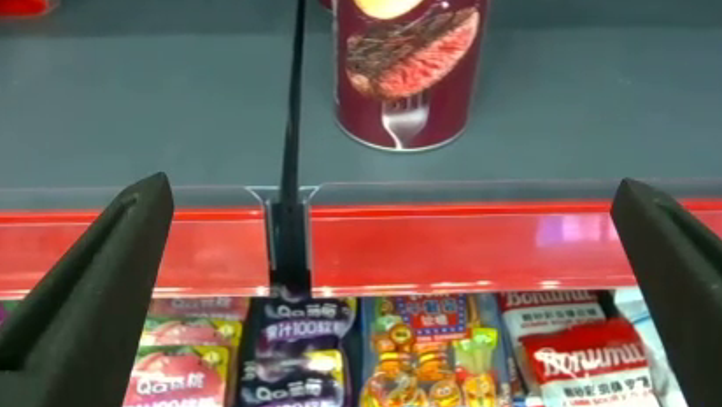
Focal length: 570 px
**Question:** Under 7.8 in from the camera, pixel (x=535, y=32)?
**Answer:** no

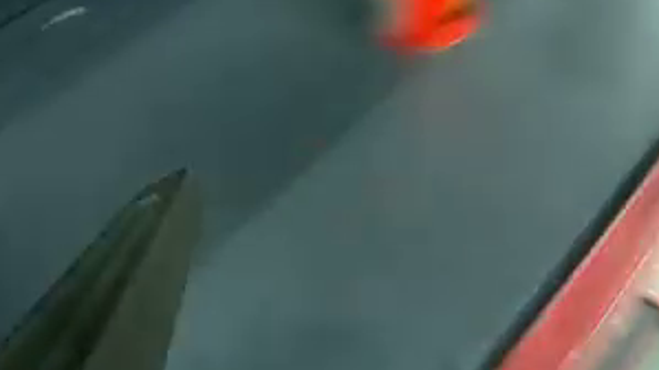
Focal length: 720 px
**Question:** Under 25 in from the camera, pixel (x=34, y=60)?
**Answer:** yes

